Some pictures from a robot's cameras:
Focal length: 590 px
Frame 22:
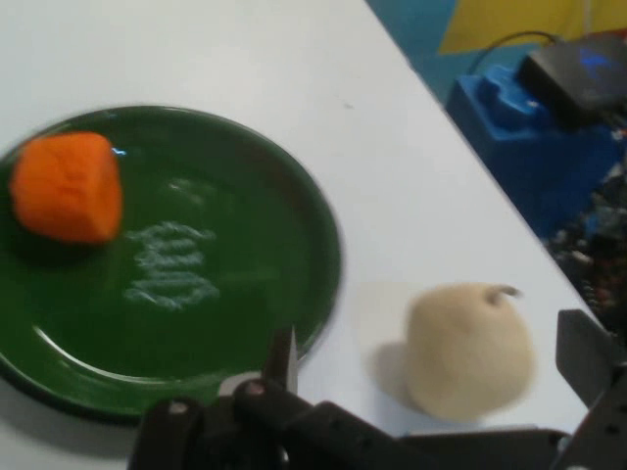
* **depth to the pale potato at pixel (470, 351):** 0.303 m
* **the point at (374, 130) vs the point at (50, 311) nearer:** The point at (50, 311)
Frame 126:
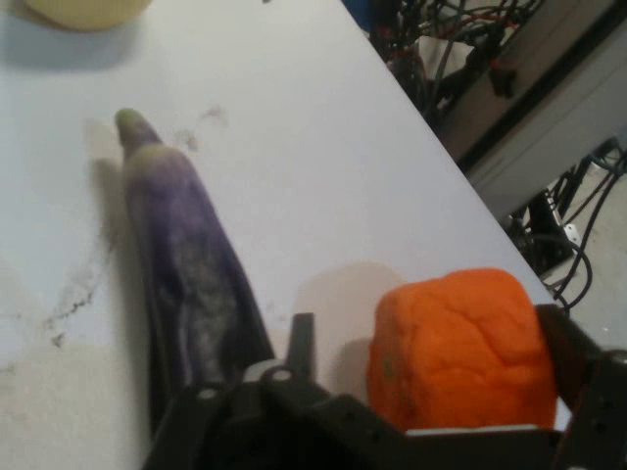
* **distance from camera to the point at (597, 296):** 1.653 m
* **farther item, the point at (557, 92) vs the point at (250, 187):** The point at (557, 92)
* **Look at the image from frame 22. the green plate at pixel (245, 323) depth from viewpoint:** 0.361 m
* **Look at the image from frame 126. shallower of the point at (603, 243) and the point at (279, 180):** The point at (279, 180)
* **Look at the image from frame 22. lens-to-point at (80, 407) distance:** 0.297 m
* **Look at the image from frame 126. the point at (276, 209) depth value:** 0.249 m
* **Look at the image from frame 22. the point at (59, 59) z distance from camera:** 0.465 m
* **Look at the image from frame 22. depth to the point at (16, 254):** 0.354 m
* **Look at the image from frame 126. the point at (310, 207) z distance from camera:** 0.255 m
